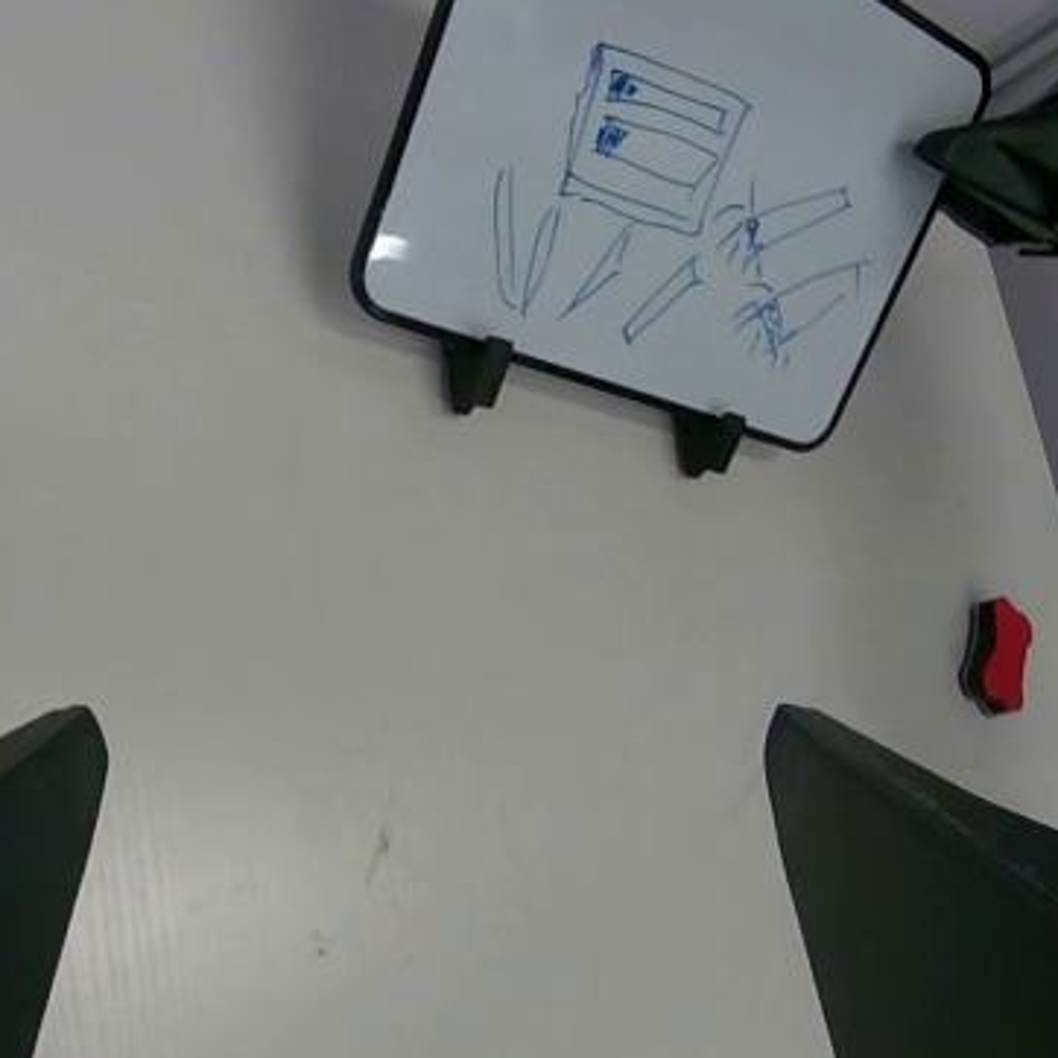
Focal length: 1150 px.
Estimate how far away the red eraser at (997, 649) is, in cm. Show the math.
Physical size ~ 7.3 cm
Edges: (988, 714), (1004, 601)
Apparent size = sqrt((1004 - 988)**2 + (714 - 601)**2) = 114 px
Depth = focal length * physical size / apparent size = 1150 * 7.3 / 114 = 73.6 cm
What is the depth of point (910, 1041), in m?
0.105
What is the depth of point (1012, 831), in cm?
9.8
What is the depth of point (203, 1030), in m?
0.393
